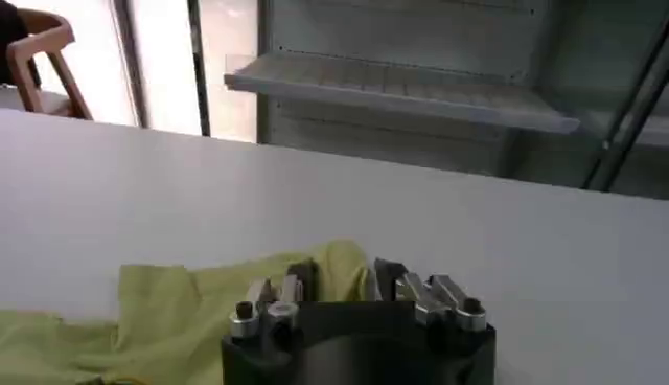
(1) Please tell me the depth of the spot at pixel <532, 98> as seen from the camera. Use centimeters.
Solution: approx. 90.9 cm
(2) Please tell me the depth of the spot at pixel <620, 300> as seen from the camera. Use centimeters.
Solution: approx. 22.6 cm
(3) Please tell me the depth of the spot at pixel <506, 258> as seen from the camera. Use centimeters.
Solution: approx. 25.3 cm
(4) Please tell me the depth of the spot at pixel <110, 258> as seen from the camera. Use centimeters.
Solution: approx. 22.4 cm
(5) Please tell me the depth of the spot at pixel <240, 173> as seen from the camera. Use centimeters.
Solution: approx. 33.3 cm
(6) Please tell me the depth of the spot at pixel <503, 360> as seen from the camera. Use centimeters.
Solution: approx. 18.3 cm
